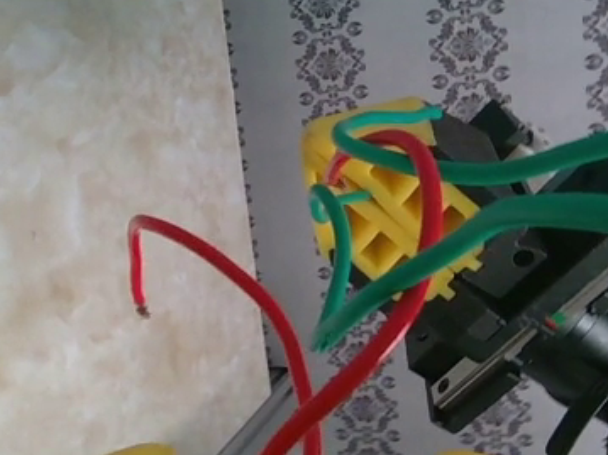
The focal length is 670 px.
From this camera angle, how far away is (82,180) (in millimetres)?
393

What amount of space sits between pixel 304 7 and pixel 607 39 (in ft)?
0.915

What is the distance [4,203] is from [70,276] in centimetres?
6.2

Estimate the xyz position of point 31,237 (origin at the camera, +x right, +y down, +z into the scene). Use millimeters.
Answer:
(-143, 5, 349)

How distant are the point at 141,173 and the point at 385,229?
0.949 ft

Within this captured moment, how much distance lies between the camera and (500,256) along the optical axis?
7.58 inches

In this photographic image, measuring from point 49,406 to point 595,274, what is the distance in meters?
0.287

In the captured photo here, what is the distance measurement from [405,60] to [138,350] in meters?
0.373

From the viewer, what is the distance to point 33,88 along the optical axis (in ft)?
1.175

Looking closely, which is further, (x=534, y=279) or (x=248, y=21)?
(x=248, y=21)

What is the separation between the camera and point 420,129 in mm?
198

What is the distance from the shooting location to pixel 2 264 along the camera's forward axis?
329 mm

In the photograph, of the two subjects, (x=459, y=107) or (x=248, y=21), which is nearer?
(x=459, y=107)

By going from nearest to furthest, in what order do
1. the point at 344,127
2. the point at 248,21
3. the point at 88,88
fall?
the point at 344,127 < the point at 88,88 < the point at 248,21

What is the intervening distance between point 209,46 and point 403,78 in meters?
0.190

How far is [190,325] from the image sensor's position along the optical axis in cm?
50.7

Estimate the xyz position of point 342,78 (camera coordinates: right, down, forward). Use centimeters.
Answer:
(3.8, -14.6, 65.5)

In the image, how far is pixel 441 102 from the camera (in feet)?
2.067

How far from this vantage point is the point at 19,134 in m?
0.346

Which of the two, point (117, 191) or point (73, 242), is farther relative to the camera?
point (117, 191)

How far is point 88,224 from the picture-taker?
0.398m

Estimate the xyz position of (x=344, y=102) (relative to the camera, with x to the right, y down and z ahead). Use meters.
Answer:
(0.040, -0.123, 0.659)

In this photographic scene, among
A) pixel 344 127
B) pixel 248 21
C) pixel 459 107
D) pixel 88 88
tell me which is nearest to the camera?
pixel 344 127
